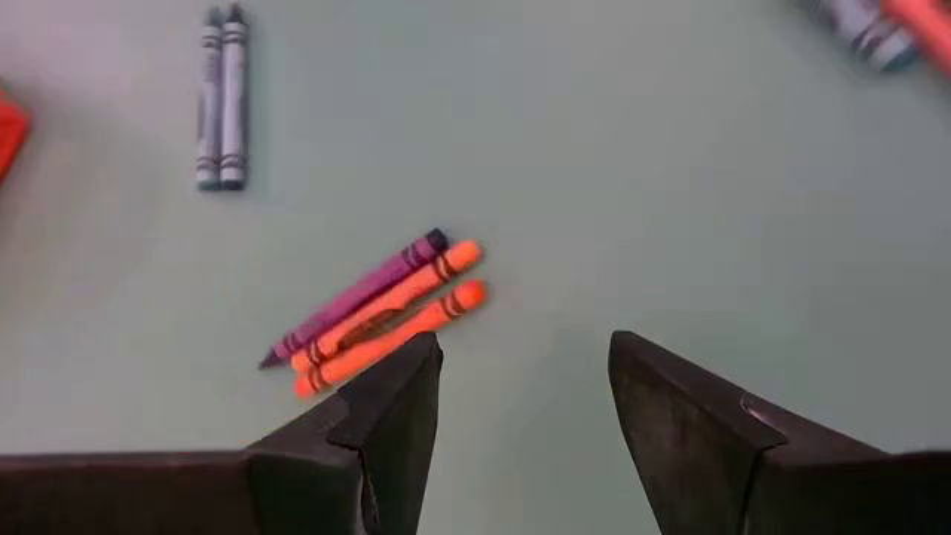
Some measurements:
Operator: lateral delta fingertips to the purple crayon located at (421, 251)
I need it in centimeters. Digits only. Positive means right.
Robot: -3.1
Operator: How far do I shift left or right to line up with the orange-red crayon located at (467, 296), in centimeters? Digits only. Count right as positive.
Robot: -1.5
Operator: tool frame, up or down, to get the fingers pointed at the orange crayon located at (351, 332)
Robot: down
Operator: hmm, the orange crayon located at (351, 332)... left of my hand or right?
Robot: left
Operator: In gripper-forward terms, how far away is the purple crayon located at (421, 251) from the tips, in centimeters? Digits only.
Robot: 6.5
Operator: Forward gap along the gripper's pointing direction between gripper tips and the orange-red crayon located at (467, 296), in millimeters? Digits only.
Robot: 55
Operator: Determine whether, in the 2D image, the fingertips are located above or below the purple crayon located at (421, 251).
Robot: below
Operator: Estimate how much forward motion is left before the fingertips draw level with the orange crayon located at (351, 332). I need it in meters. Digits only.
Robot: 0.061
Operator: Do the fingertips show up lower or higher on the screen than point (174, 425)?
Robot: higher
